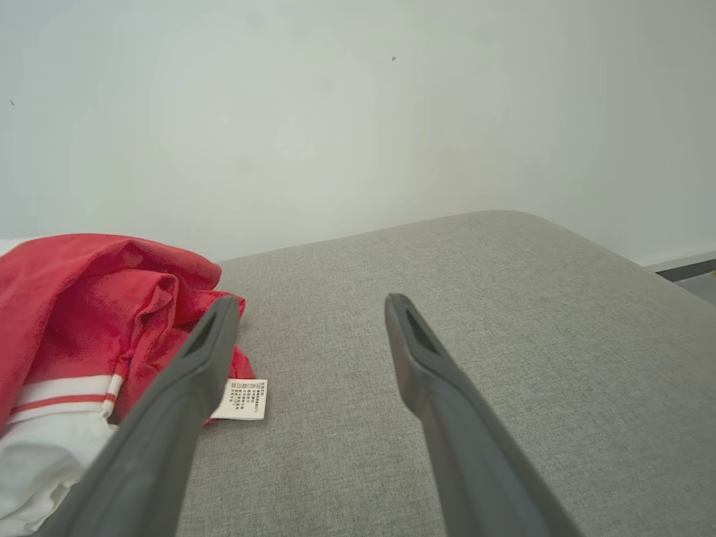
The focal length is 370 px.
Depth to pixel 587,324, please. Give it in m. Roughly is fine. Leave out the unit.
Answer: 0.28
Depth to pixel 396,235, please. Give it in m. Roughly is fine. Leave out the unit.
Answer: 0.48
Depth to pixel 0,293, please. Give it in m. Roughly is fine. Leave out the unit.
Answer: 0.17
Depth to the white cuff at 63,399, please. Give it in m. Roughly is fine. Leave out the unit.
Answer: 0.17
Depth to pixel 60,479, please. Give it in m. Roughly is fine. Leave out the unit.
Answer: 0.18
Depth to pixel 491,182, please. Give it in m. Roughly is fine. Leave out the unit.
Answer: 0.68
